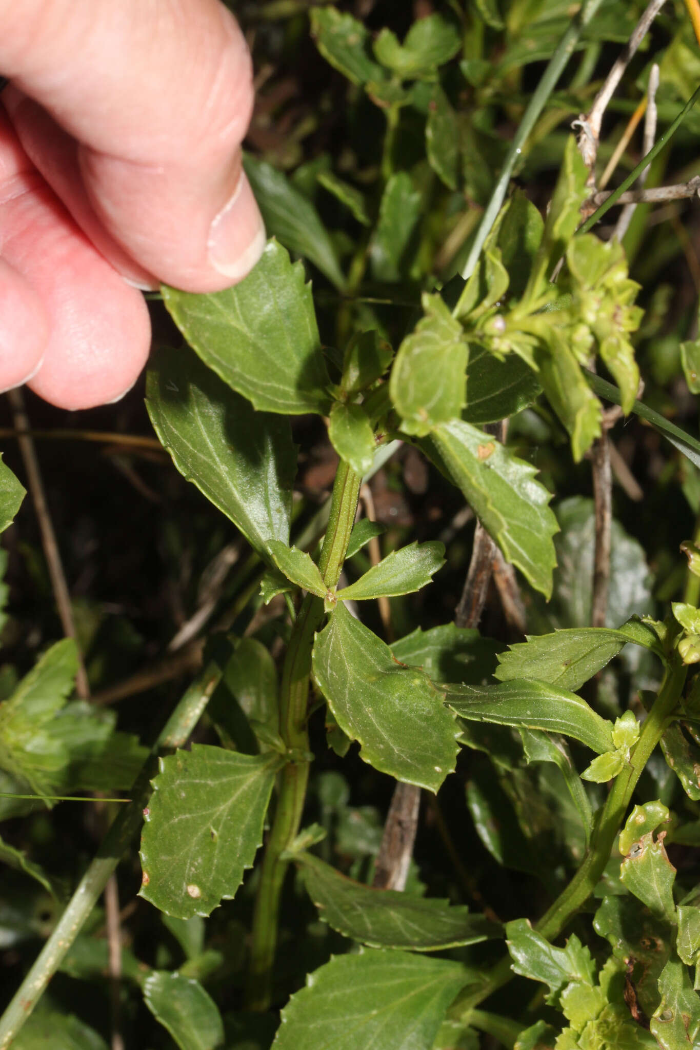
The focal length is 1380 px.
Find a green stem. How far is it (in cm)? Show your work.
Pixel: (297, 739)
Edges: (251, 1008), (343, 466)
Size in the image = sqrt((343 - 251)^2 + (1008 - 466)^2) = 550 px
Actual size: about 6.7 cm
Depth = focal length * actual size / size in the image = 1380 * 6.7 / 550 = 16.8 cm
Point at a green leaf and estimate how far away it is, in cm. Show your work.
Pixel: (223, 444)
Edges: (156, 354), (288, 534)
Size in the image = sqrt((288 - 156)^2 + (534 - 354)^2) = 223 px
Actual size: about 2.7 cm
Depth = focal length * actual size / size in the image = 1380 * 2.7 / 223 = 16.7 cm
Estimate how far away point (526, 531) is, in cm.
13.7
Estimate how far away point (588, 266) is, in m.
0.130
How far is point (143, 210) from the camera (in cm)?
15.8
